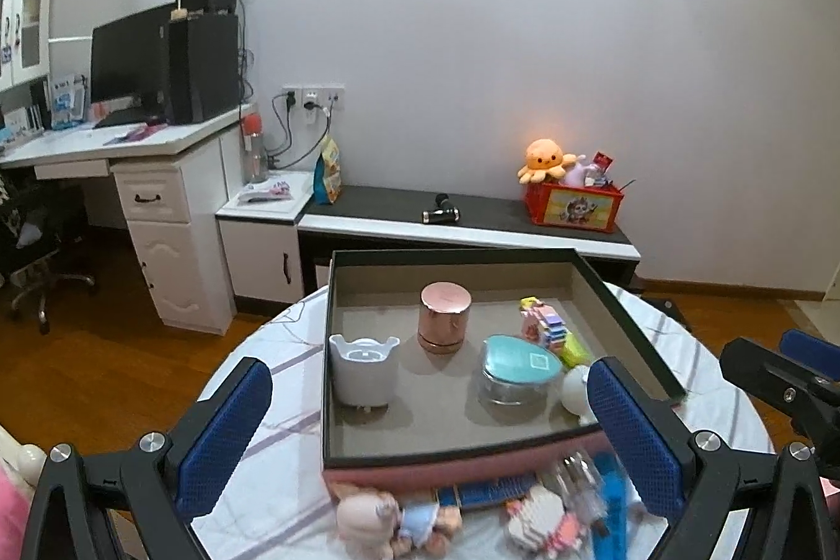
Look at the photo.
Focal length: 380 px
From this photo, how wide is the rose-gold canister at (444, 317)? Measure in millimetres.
44mm
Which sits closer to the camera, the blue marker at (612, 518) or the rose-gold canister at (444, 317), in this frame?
The blue marker
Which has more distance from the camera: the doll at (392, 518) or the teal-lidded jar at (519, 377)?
The teal-lidded jar
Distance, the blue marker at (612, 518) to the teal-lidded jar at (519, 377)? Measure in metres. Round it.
0.14m
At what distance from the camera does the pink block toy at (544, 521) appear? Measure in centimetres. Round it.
19cm
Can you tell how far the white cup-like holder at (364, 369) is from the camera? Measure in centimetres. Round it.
27cm
